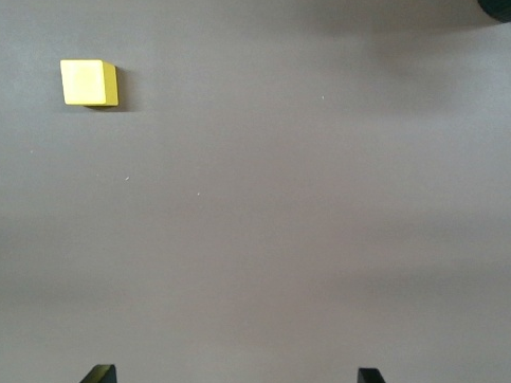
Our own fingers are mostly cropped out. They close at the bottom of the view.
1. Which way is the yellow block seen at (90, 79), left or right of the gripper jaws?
Left, no doubt.
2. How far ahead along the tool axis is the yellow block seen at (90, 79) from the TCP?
Close to 13.2 inches.
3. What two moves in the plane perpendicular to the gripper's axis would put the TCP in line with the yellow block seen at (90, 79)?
Move 7.6 inches to the left and 7.7 inches up.
